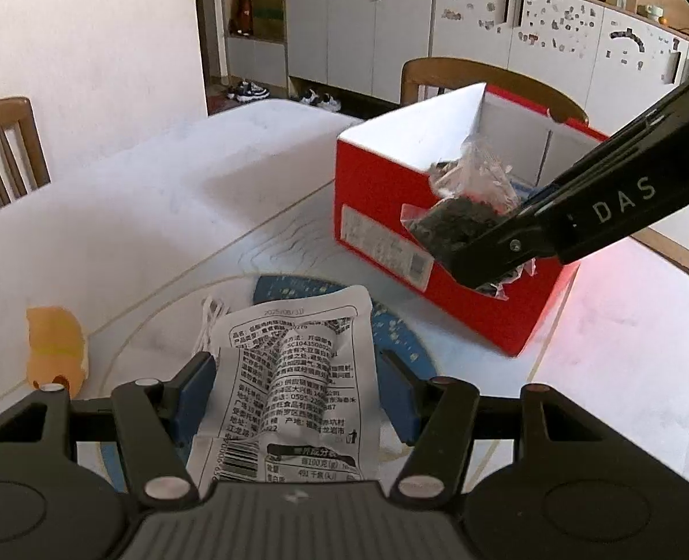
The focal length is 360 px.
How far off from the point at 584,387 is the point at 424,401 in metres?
0.241

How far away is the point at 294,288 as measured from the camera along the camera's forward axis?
301mm

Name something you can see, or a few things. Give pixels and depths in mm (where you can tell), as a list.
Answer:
- white printed snack packet [299,392]: 117 mm
- red box [391,195]: 269 mm
- bag [463,214]

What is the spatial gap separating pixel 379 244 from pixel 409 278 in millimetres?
38

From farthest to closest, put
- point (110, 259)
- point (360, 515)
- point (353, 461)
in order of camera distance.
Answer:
1. point (110, 259)
2. point (353, 461)
3. point (360, 515)

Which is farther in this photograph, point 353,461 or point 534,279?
point 534,279

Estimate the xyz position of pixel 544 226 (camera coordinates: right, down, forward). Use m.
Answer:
(0.081, -0.020, 0.128)

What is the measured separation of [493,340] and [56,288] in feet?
1.329

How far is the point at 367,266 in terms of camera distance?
12.79 inches

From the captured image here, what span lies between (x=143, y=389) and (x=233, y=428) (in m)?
0.039

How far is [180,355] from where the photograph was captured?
0.251 m

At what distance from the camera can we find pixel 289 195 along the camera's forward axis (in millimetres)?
398

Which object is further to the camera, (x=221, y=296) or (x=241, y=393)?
(x=221, y=296)

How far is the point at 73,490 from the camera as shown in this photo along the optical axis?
0.043 meters

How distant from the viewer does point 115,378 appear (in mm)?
229

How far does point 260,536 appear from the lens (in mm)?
44

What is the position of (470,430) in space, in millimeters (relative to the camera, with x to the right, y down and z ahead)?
(30, 34, 75)

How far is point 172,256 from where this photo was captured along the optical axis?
1.052 feet
